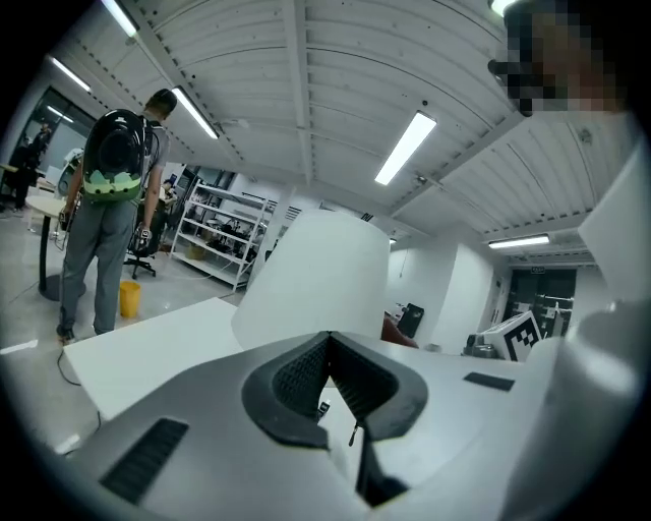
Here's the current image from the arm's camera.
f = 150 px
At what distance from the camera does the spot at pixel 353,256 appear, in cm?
The depth is 15.9 cm.
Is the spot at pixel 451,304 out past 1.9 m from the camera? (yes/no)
Yes
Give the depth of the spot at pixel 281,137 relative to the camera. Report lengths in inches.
87.3 in or so.
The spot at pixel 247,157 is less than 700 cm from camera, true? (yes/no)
Yes
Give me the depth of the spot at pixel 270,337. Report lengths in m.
Somewhere near 0.142 m.
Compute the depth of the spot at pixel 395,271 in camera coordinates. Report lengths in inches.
Approximately 178.4 in.
